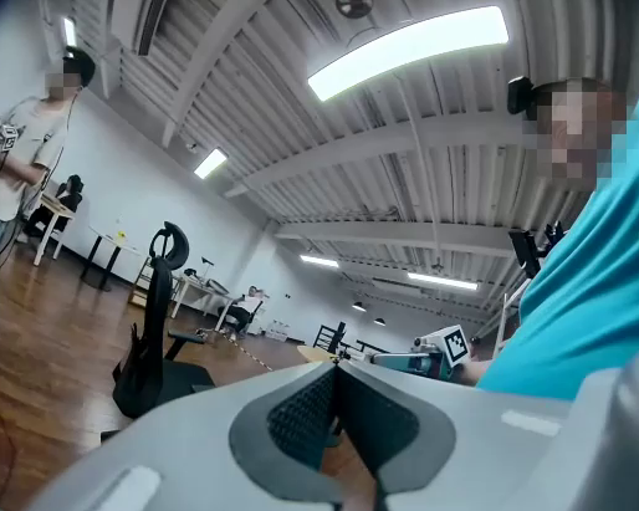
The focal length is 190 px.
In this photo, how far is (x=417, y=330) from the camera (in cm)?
453.0

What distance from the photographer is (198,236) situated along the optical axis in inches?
148.03

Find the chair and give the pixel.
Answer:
(154, 333)

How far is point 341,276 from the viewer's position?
18.417ft

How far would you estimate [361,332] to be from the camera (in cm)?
476.6
